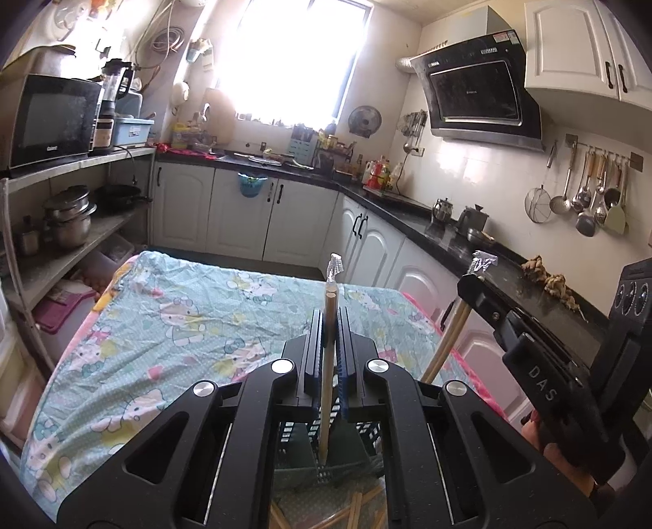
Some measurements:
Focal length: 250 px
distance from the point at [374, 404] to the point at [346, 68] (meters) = 2.47
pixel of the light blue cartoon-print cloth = [175, 326]
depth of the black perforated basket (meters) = 0.19
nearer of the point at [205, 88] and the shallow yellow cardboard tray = Shallow yellow cardboard tray not found
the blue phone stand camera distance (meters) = No blue phone stand visible
